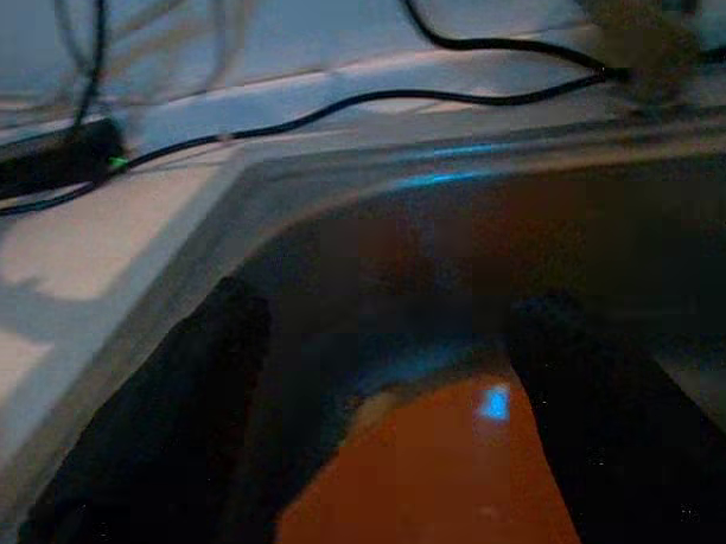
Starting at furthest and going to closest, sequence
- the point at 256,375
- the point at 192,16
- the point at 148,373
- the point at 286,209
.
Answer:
the point at 192,16, the point at 286,209, the point at 256,375, the point at 148,373

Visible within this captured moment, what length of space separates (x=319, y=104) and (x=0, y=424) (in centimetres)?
28.2

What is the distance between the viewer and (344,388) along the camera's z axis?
33.9 centimetres

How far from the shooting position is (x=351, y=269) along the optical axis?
0.994 feet

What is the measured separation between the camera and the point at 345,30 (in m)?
0.335

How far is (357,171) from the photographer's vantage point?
30.6 cm

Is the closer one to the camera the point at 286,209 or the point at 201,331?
the point at 201,331

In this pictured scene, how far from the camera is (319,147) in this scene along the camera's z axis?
33.7 centimetres

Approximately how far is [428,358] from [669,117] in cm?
21.5

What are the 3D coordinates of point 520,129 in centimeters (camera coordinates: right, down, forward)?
(9.8, -9.0, 29.7)

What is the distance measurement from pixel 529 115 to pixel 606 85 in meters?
0.052

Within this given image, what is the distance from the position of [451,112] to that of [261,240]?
6.48 inches

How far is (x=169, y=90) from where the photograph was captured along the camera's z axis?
38.5 centimetres

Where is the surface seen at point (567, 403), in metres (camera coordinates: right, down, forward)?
(0.034, 0.022, 0.080)

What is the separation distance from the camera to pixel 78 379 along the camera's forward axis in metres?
0.207

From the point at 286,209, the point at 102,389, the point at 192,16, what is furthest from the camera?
the point at 192,16

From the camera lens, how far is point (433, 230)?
300 millimetres

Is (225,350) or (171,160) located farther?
(171,160)

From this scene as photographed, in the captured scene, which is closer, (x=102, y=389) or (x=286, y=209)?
(x=102, y=389)

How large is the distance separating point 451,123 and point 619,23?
112 millimetres

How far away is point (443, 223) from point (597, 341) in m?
0.224

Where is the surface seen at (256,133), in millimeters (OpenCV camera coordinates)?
(-85, -111, 375)

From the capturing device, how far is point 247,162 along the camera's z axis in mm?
348
